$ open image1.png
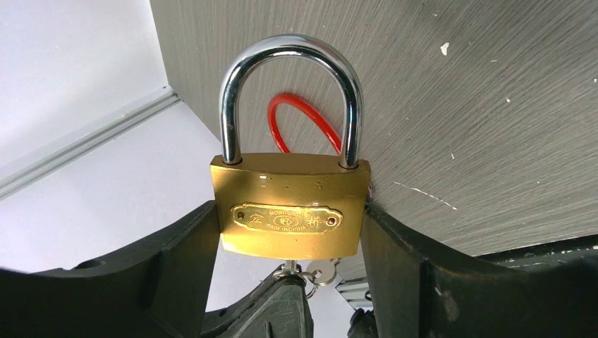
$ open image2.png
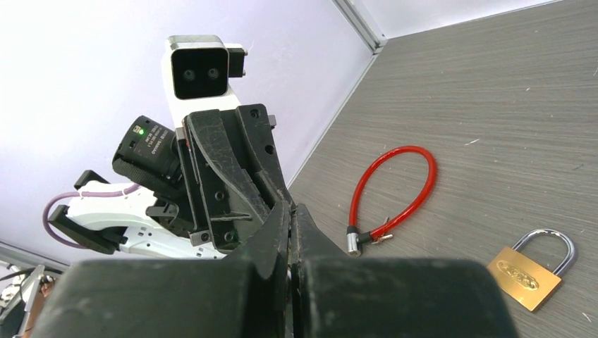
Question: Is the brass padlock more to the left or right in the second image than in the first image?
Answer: Right

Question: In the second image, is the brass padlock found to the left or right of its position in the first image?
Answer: Right

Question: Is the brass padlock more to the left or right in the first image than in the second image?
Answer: Left

